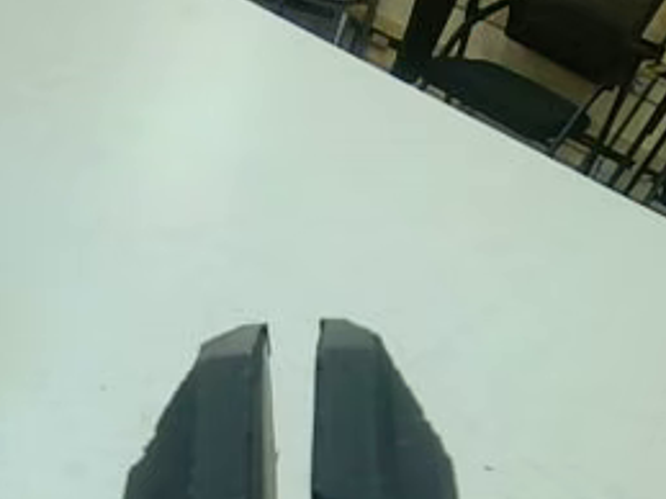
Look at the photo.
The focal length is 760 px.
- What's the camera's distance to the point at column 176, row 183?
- 365 millimetres
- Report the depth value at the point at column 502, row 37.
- 2675 millimetres
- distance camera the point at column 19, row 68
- 419 millimetres
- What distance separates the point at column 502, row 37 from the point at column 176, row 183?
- 2479 millimetres
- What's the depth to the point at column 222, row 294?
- 297 millimetres
